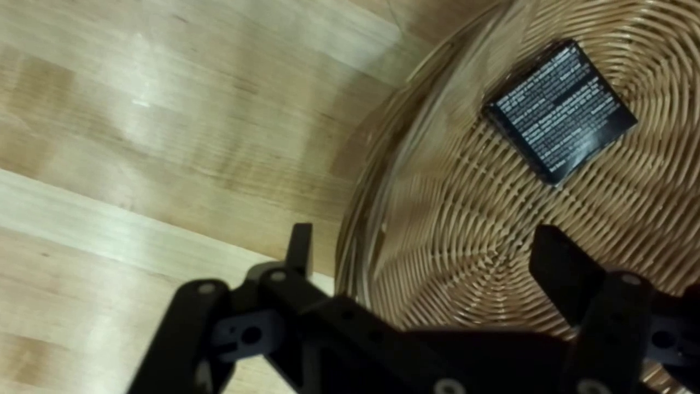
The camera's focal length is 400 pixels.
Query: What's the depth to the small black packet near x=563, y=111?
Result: Roughly 19.2 cm.
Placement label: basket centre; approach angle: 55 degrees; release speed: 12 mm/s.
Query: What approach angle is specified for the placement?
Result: The specified approach angle is 55 degrees.
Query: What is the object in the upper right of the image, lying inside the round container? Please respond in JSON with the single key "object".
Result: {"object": "small black packet with white printed text"}
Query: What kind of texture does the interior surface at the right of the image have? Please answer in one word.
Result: Woven
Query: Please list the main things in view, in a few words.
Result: Wicker basket, black packet, wooden surface, gripper
